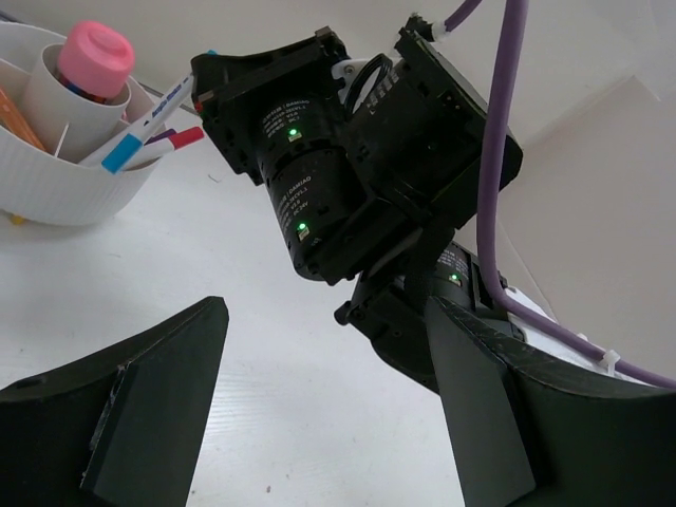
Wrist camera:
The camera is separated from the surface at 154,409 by 9.3 centimeters.
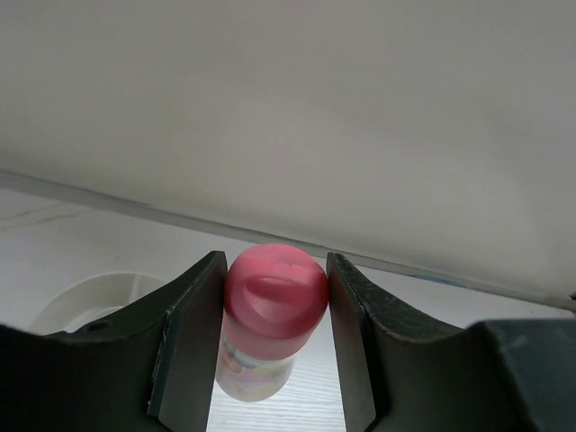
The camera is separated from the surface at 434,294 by 58.2 centimeters.
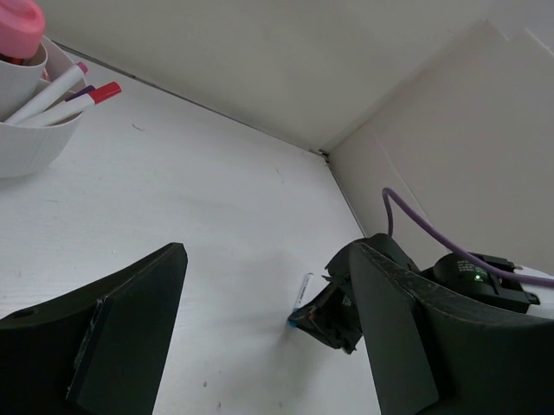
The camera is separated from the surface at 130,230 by 40.1 centimeters.
